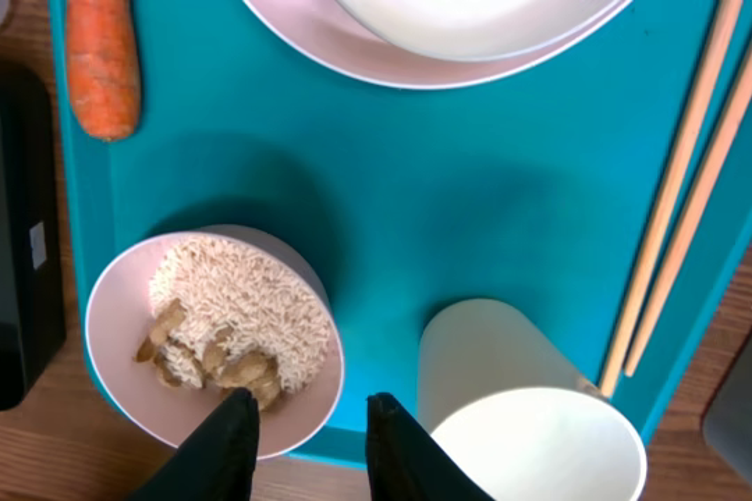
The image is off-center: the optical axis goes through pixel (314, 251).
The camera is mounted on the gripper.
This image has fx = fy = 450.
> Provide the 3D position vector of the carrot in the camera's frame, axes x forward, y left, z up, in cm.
[18.2, 8.5, 7.8]
